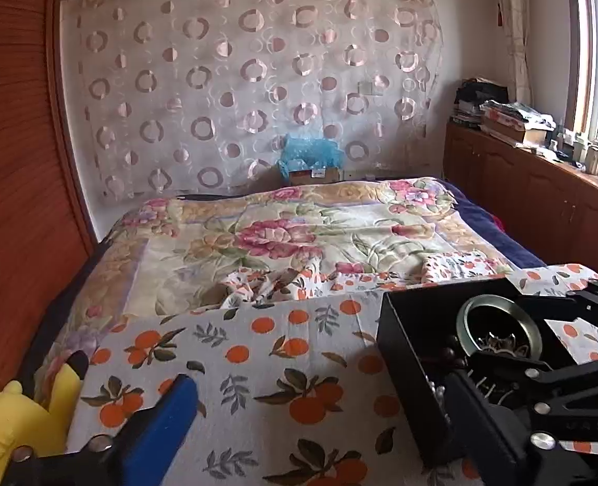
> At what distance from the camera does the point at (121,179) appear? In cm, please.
It's about 182.7 cm away.
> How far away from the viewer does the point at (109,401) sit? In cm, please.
I'd estimate 21.8 cm.
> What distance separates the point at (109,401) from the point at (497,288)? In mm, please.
Around 360 mm, point to point.
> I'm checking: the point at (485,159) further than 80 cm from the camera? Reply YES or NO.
YES
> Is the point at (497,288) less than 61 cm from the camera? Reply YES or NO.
YES
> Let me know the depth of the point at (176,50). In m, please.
1.534 m.
